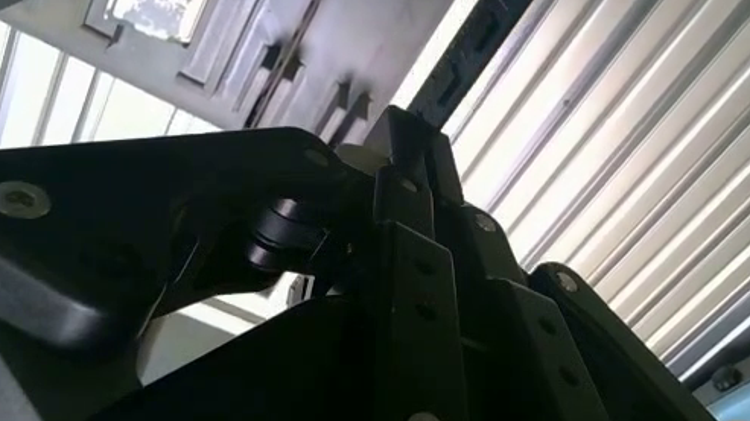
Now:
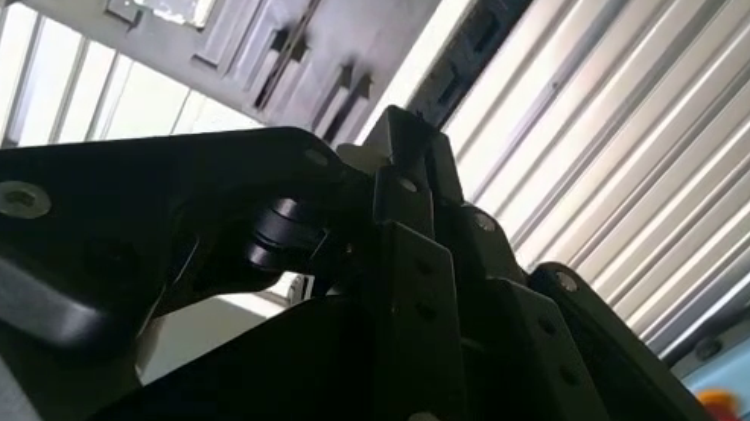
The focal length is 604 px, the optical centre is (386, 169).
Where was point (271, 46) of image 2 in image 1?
[262, 63]
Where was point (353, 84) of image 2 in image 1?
[351, 103]
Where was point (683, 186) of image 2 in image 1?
[703, 208]
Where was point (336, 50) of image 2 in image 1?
[333, 66]
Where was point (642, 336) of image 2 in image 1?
[656, 363]
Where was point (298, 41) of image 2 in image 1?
[291, 58]
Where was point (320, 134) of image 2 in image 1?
hidden
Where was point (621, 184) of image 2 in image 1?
[636, 207]
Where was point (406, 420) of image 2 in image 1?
on the gripper
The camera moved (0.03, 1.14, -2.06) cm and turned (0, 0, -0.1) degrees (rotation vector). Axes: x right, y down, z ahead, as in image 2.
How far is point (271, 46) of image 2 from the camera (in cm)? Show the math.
In image 1: (262, 63)
Lens distortion: small
Corrected for the turn = (262, 63) rotated by (0, 0, 0.1) degrees = (262, 63)
Shift in y = 63 - 46 = 17 px
Pixels from centre = 63 - 169 = -106 px
Depth = (focal length * move down - pixels from centre * move ahead) / shift = (604 * 1.14 - (-106) * (-2.06)) / 17 = (688.56 - 218.36) / 17 = 470.2 / 17 = 27.7 cm
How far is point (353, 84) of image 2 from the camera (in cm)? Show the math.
In image 1: (351, 103)
Lens distortion: small
Corrected for the turn = (351, 103) rotated by (0, 0, 0.1) degrees = (351, 103)
Shift in y = 103 - 84 = 19 px
Pixels from centre = 103 - 169 = -66 px
Depth = (focal length * move down - pixels from centre * move ahead) / shift = (604 * 1.14 - (-66) * (-2.06)) / 19 = (688.56 - 135.96) / 19 = 552.6 / 19 = 29.1 cm
